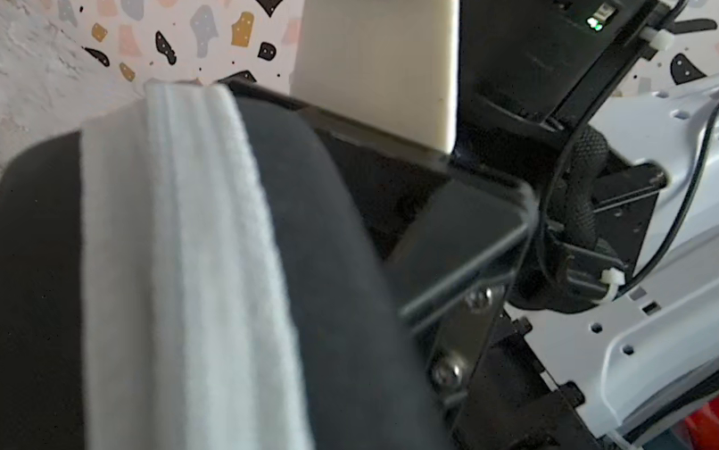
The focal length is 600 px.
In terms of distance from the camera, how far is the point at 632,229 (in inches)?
12.08

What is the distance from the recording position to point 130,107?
72 mm

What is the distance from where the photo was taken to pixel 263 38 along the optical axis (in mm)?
702

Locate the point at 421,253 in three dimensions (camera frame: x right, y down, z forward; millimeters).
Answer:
(12, 5, 145)

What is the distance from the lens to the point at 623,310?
1.431 feet

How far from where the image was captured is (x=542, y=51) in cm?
22.8

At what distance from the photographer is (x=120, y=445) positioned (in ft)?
0.168

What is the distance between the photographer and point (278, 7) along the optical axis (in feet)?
2.262

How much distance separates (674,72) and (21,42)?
67.5 cm

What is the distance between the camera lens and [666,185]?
0.315 metres

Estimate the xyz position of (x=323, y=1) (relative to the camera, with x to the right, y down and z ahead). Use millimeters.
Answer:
(-10, -56, 162)

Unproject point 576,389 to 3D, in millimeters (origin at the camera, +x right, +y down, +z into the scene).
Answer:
(117, 87, 428)

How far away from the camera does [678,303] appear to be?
43.5 centimetres
